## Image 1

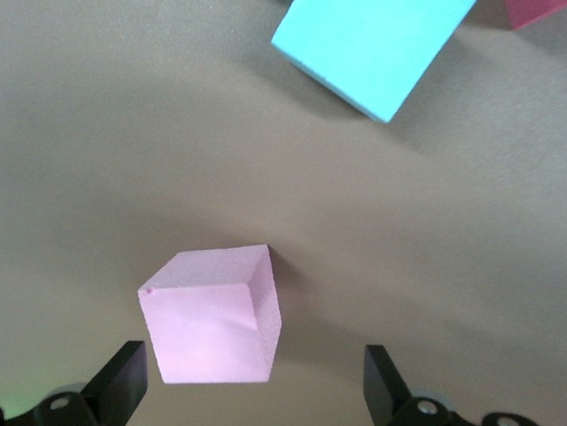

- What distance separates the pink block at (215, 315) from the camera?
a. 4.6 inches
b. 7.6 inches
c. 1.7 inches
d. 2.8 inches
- b. 7.6 inches
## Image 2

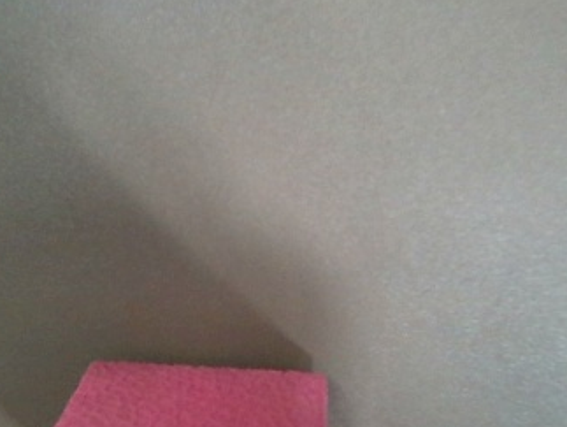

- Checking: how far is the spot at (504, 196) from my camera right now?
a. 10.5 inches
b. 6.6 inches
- b. 6.6 inches
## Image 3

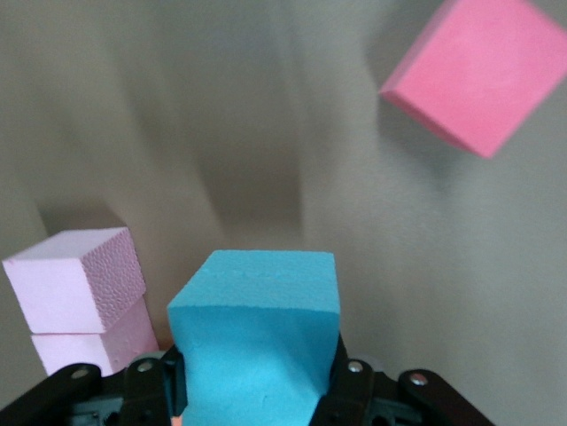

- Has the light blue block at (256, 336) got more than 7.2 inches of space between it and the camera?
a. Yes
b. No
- b. No
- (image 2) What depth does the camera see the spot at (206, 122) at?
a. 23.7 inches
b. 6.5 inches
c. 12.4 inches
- b. 6.5 inches
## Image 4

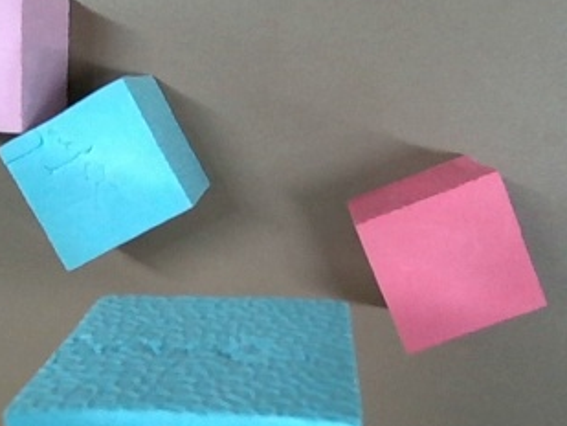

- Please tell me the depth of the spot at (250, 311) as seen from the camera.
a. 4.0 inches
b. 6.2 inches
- b. 6.2 inches
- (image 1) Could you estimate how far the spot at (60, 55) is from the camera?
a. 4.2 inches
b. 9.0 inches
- b. 9.0 inches
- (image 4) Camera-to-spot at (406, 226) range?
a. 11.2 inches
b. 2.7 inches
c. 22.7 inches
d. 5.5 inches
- a. 11.2 inches
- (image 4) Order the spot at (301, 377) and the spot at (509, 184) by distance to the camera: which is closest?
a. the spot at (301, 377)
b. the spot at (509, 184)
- a. the spot at (301, 377)
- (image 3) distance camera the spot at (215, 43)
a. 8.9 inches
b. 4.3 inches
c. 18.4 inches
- a. 8.9 inches
